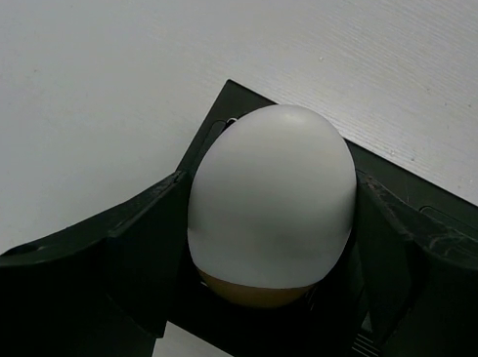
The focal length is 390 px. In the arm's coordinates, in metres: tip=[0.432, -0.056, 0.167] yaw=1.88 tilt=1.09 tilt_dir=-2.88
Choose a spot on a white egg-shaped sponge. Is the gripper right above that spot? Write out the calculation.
White egg-shaped sponge: pixel (271, 179)
Spot straight below the gripper: (271, 182)
Gap right in the image ≈ 0.000 m
Gap up in the image ≈ -0.001 m
Image right, in the arm's axes = (cos(yaw), sin(yaw)) = (cos(1.88), sin(1.88)) = (-0.304, 0.953)
Image up, in the arm's axes = (-sin(yaw), cos(yaw)) = (-0.953, -0.304)
Move = gap right * image right + gap up * image up = 0.000 * (-0.304, 0.953) + (-0.001) * (-0.953, -0.304) = (0.001, 0.000) m
New position = tip + move = (0.432, -0.056) + (0.001, 0.000) = (0.433, -0.056) m
Length of the move = sqrt(0.001^2 + 0.000^2) = 0.001 m
Lined up (within 0.02 m)? 0.001 < 0.02, so yes
